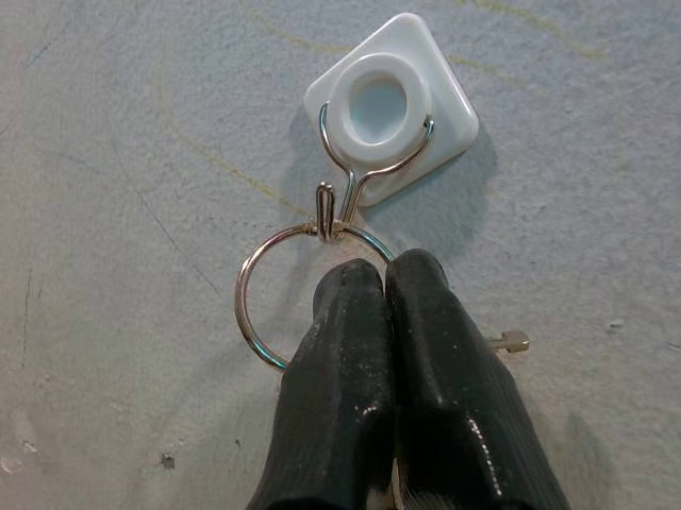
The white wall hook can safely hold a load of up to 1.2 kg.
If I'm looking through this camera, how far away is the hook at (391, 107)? 0.12 metres
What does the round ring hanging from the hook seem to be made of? The ring seems to be made of shiny metal.
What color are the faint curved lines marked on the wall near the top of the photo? Yellow
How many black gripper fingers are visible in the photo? Two fingers
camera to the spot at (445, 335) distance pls 0.07 metres
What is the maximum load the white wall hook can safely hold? The white wall hook can safely hold up to 1.2 kg.
